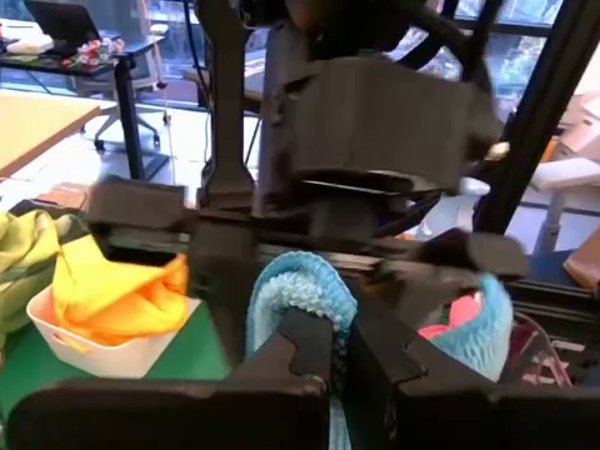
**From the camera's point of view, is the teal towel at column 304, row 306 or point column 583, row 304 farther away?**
point column 583, row 304

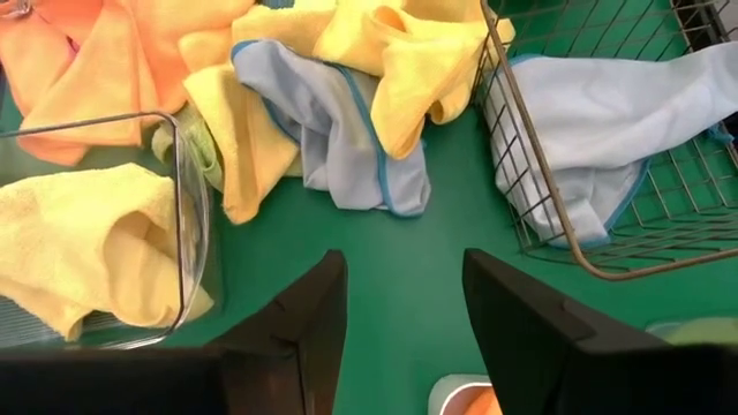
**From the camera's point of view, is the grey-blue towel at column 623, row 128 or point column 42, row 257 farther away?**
the grey-blue towel at column 623, row 128

